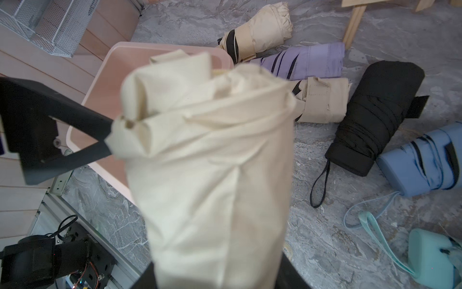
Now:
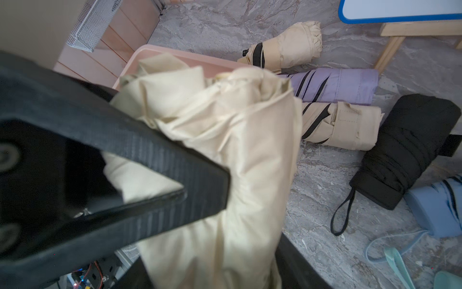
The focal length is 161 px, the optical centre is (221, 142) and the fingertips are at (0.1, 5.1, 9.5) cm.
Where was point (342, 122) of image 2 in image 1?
[312, 97]
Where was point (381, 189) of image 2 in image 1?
[353, 156]
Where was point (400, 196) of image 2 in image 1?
[372, 162]
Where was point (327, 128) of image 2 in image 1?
[299, 105]
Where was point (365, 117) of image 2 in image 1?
[334, 89]
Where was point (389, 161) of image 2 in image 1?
[359, 128]
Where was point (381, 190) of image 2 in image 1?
[353, 158]
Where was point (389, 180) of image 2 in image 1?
[360, 147]
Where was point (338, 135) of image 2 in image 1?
[310, 110]
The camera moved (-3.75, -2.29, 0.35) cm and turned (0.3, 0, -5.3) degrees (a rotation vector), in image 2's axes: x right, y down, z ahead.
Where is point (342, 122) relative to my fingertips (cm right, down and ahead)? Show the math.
In image 1: (312, 97)
Lens distortion: small
With the camera's turn undone = (312, 97) rotated by (-0.3, 0, 5.3) degrees = (316, 106)
Shift in x = 316 - 342 = -26 px
Pixels from centre = 316 - 221 = 95 px
Depth = (focal length * move right - pixels from centre * move ahead) / shift = (161 * (-3.75) - 95 * 0.35) / (-26) = (-603.75 - 33.25) / (-26) = -637 / (-26) = 24.5 cm
Right of the camera ~ 18.4 cm
Down from the camera ~ -2.8 cm
From the fingertips = (right, down, depth) - fingertips = (18.4, -2.8, 24.5) - (0.1, 5.1, 9.5) = (18.3, -7.9, 15.0) cm
Between the fingers? no
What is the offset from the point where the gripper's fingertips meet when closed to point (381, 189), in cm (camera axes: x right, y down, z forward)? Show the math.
In image 1: (353, 156)
Lens distortion: small
With the camera's turn undone = (353, 156) rotated by (-0.3, 0, 5.3) degrees = (351, 169)
Shift in x = 351 - 381 = -30 px
Pixels from centre = 351 - 221 = 130 px
Depth = (focal length * move right - pixels from centre * move ahead) / shift = (161 * (-3.75) - 130 * 0.35) / (-30) = (-603.75 - 45.5) / (-30) = -649.25 / (-30) = 21.6 cm
Right of the camera ~ 21.5 cm
Down from the camera ~ 5.9 cm
From the fingertips = (right, down, depth) - fingertips = (21.5, 5.9, 21.6) - (0.1, 5.1, 9.5) = (21.4, 0.8, 12.1) cm
Between the fingers? no
